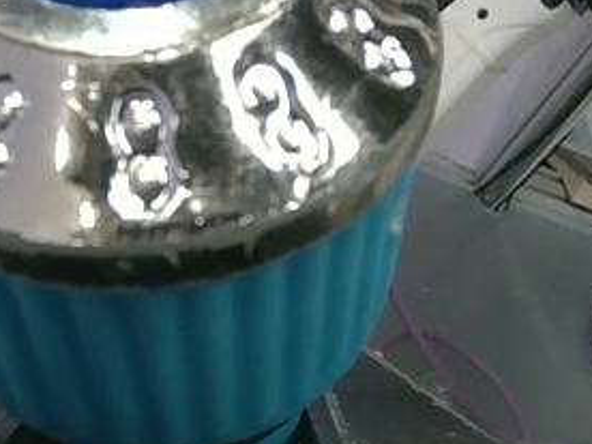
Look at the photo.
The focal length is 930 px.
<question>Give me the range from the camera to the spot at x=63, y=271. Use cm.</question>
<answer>I'd say 5.5 cm.</answer>
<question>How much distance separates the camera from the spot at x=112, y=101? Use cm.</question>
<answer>Looks like 5.6 cm.</answer>
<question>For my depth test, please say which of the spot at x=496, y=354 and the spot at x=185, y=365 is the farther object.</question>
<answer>The more distant is the spot at x=496, y=354.</answer>
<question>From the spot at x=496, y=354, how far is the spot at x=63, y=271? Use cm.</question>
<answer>~78.1 cm</answer>
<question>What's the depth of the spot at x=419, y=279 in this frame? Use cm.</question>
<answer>Approximately 82.8 cm.</answer>
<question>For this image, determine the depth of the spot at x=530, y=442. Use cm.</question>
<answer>Estimated at 75.7 cm.</answer>
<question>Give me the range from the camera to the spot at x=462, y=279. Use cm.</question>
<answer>It's about 85.4 cm away.</answer>
